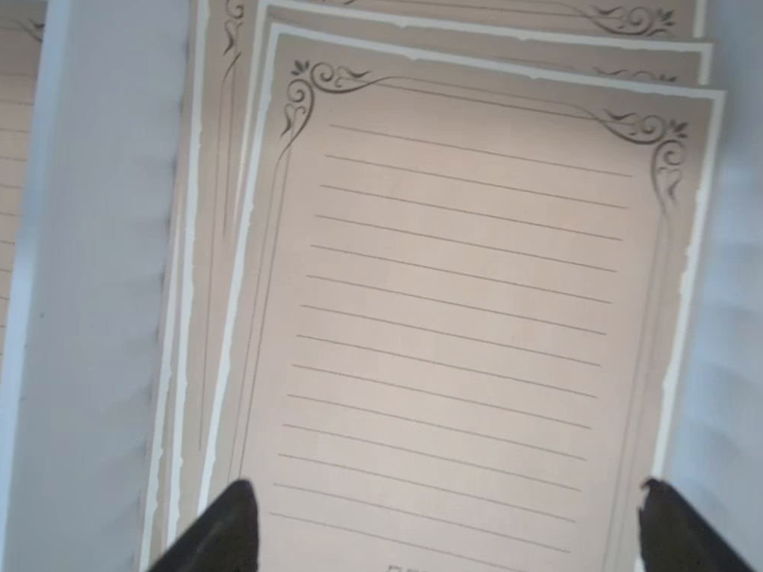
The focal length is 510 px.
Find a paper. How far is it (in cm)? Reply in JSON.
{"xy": [474, 210], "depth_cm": 21.1}
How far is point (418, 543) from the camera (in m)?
0.214
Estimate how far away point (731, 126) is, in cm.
19.3
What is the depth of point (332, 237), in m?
0.216
